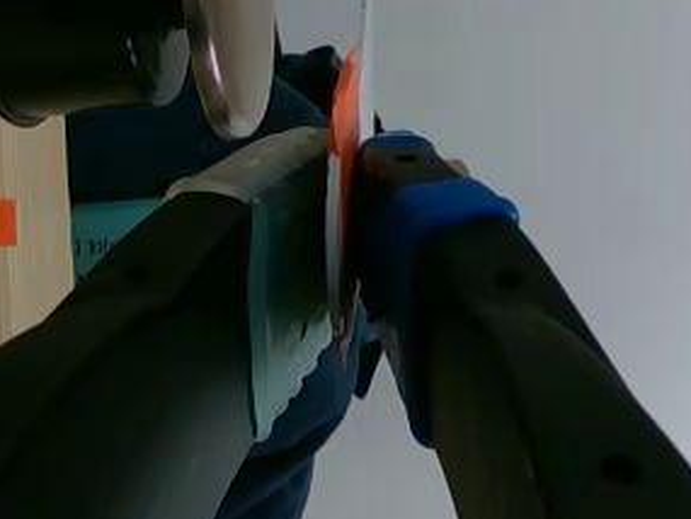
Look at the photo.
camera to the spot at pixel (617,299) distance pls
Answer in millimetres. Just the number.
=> 1279
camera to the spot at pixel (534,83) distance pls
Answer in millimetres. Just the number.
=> 1024
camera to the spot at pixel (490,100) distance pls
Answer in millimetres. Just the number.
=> 1043
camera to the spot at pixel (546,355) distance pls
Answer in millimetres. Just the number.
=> 78
